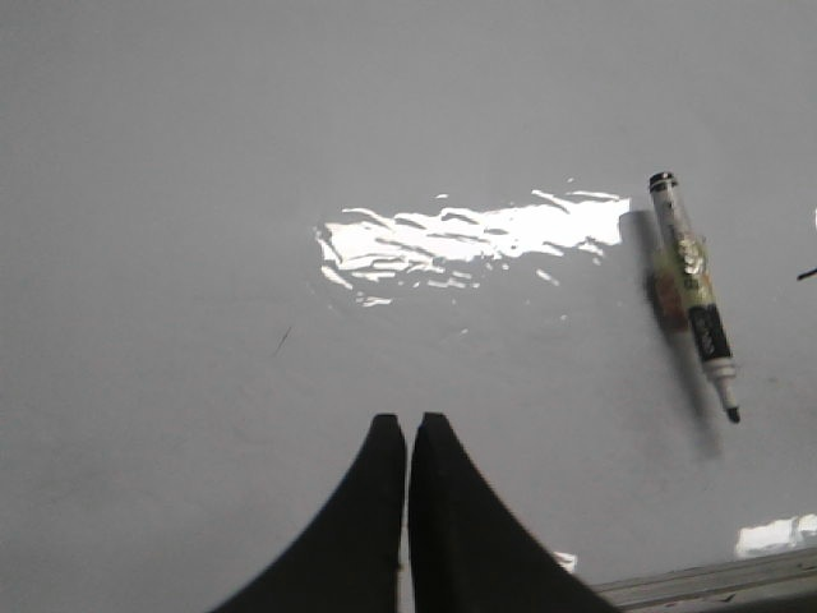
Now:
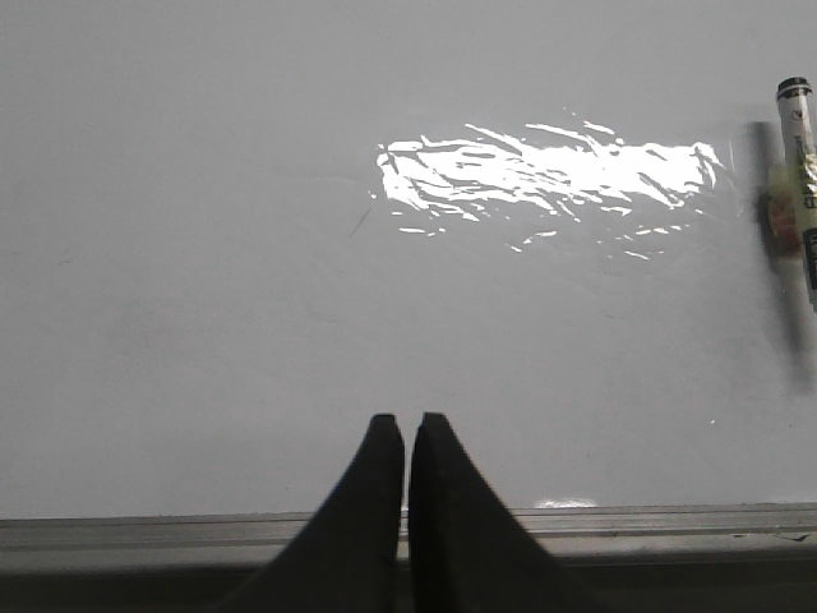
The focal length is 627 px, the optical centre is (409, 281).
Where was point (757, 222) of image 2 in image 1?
[648, 302]
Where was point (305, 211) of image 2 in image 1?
[229, 335]
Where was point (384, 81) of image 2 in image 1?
[297, 203]
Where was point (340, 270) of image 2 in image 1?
[267, 389]
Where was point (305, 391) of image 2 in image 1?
[240, 518]
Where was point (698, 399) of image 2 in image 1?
[617, 474]
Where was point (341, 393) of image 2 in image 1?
[277, 515]
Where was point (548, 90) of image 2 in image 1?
[449, 198]
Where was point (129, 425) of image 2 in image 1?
[61, 578]
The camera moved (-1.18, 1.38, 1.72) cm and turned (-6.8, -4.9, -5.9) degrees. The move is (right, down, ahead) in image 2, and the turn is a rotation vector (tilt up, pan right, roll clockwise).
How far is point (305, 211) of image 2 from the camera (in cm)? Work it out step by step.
In image 1: (229, 335)
Lens distortion: small
With the camera's turn undone = (229, 335) rotated by (6.8, 4.9, 5.9) degrees = (285, 245)
Shift in y = 245 - 211 = 34 px
Pixels from centre = 245 - 281 = -36 px
Depth = (focal length * move down - pixels from centre * move ahead) / shift = (627 * 1.38 - (-36) * 1.72) / 34 = (865.26 - (-61.92)) / 34 = 927.18 / 34 = 27.3 cm
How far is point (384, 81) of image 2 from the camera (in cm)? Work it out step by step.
In image 1: (297, 203)
Lens distortion: small
With the camera's turn undone = (297, 203) rotated by (6.8, 4.9, 5.9) degrees = (362, 119)
Shift in y = 119 - 81 = 38 px
Pixels from centre = 119 - 281 = -162 px
Depth = (focal length * move down - pixels from centre * move ahead) / shift = (627 * 1.38 - (-162) * 1.72) / 38 = (865.26 - (-278.64)) / 38 = 1143.9 / 38 = 30.1 cm
